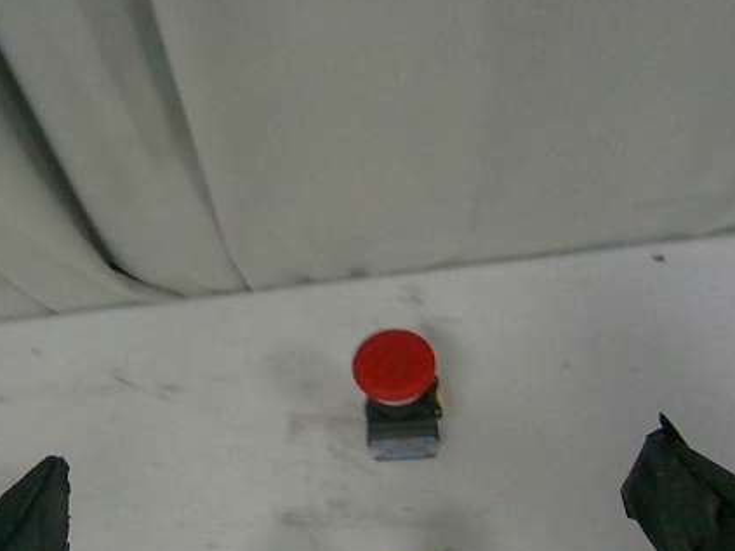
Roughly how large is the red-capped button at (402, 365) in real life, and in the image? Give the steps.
Actual size ≈ 3.6 cm
Edge pixels: (353, 365), (435, 365)
Apparent size = 435 - 353 = 82 px
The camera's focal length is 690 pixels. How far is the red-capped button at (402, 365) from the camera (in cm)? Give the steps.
Distance from the camera = focal length × actual size / apparent size = 690 × 3.6 / 82 = 30.3 cm
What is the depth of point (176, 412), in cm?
41.2
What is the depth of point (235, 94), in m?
0.29
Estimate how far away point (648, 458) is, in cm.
10.0
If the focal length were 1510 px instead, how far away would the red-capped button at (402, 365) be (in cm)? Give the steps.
Distance from the camera = focal length × actual size / apparent size = 1510 × 3.6 / 82 = 66.3 cm
